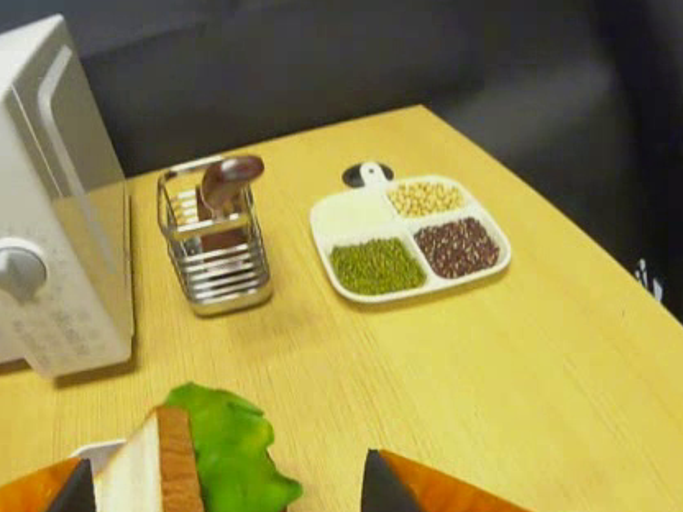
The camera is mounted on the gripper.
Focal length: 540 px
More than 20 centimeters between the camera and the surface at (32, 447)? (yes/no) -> Yes.
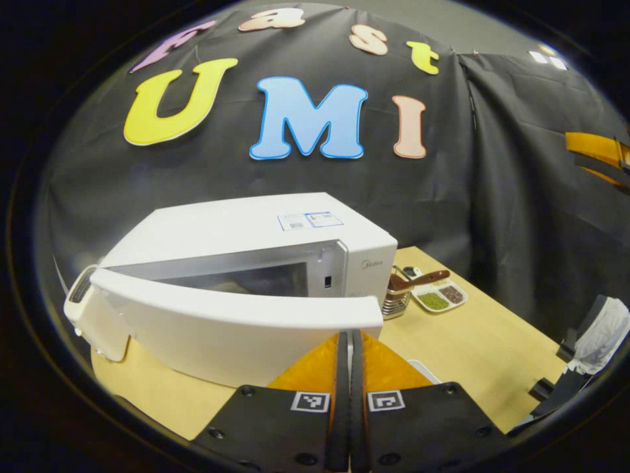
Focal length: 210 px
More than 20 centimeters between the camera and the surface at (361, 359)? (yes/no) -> No.
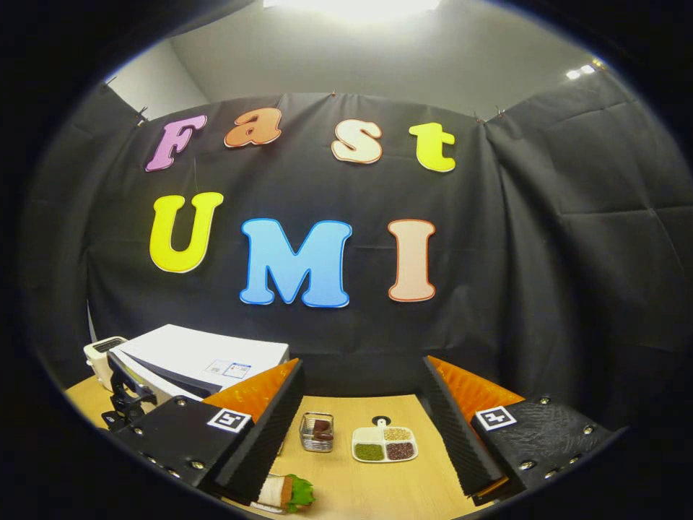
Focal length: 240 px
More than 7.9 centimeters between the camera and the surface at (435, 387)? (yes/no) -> Yes.
